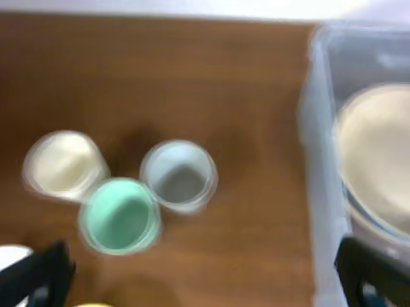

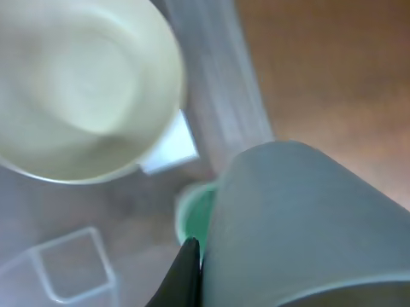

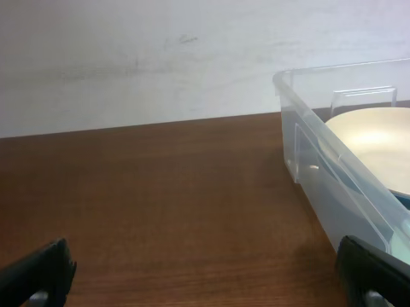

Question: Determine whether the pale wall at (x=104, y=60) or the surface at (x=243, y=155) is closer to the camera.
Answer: The surface at (x=243, y=155), I think.

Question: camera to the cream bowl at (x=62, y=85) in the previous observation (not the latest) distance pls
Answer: Approximately 30.0 centimetres.

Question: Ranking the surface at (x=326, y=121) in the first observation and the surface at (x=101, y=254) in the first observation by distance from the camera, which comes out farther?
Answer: The surface at (x=101, y=254) in the first observation, I'd say.

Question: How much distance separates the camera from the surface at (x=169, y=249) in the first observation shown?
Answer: 35.7 centimetres or so.

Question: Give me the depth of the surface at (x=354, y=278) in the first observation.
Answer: Close to 8.5 centimetres.

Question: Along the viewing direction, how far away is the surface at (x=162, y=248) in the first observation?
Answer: 35.8 centimetres or so.

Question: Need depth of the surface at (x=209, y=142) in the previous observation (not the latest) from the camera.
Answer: Roughly 36.8 centimetres.

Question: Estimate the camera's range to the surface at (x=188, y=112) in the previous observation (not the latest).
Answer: Looks like 35.9 centimetres.

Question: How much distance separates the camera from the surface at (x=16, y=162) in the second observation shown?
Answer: It's about 25.1 centimetres away.

